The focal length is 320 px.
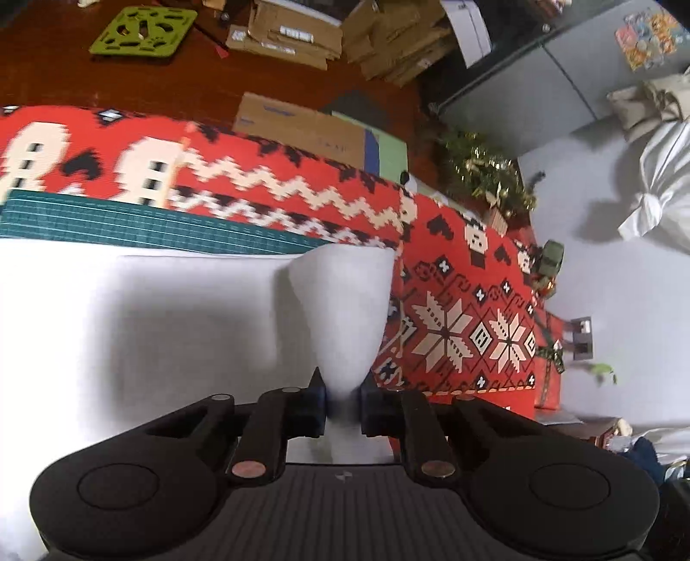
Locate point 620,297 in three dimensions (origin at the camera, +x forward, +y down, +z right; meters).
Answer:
(0.902, -0.013, 1.069)

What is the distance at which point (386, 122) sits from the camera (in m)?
1.060

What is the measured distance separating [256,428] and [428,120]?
139.1 centimetres

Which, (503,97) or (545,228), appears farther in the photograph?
(545,228)

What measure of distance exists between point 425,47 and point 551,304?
3.879 feet

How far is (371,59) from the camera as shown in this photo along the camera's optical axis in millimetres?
1007

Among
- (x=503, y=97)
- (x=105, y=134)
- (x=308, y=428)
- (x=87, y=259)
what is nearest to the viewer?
(x=308, y=428)

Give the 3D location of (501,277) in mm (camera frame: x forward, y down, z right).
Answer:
(399, -32, 213)

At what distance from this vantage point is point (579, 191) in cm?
108.8

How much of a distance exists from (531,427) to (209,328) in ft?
0.618

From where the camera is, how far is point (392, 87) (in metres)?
1.127

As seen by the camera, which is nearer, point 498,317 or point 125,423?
point 125,423

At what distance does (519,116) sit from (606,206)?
53.8 cm

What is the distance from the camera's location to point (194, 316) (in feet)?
0.632

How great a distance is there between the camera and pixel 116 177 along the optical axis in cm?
18.9

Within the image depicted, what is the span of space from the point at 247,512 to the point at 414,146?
1265 mm

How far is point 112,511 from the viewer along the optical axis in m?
0.036

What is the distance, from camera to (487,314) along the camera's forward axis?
1.208 feet

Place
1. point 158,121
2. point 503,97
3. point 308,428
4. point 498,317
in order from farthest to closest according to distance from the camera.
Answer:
point 503,97
point 498,317
point 158,121
point 308,428

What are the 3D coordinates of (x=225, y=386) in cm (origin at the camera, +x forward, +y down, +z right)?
(19.6, 5.6, -7.9)

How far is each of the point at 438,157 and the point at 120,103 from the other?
1.128 meters

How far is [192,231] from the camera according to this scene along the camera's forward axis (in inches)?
8.47

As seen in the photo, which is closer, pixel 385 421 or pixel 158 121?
pixel 385 421
